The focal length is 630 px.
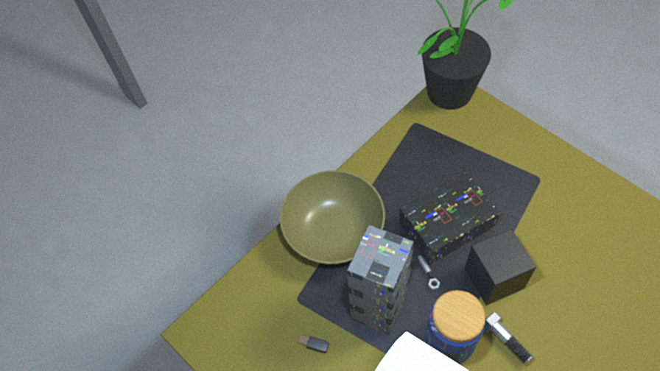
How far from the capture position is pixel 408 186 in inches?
44.11

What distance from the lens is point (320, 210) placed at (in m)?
1.100

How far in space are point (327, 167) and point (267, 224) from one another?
11.29 inches

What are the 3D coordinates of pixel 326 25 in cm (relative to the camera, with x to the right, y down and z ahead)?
(-1.3, -62.9, 247.4)

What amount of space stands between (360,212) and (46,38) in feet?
6.466

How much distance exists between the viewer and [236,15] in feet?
8.298

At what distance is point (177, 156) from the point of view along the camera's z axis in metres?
2.198

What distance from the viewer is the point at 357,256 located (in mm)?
842

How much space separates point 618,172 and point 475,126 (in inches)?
43.84

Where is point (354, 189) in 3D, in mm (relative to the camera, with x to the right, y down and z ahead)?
(43, 7, 1089)

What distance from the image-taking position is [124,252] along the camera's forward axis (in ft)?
6.626

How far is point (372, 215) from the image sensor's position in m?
1.068

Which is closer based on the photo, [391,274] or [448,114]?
[391,274]

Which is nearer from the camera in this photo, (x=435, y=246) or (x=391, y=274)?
(x=391, y=274)

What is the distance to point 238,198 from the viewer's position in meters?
2.098

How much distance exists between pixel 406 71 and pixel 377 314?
1.545 m

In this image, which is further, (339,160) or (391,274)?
(339,160)
